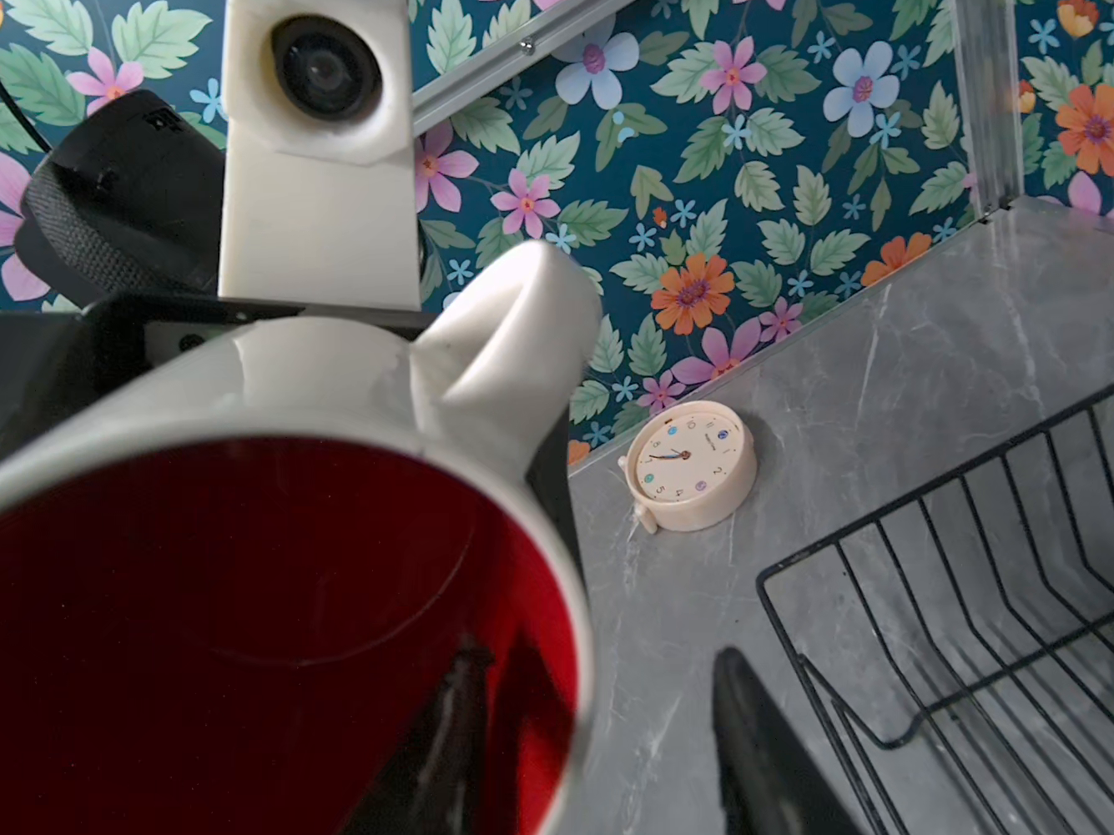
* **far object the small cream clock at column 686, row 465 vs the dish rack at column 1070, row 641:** The small cream clock
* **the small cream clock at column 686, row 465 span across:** 12.2 cm
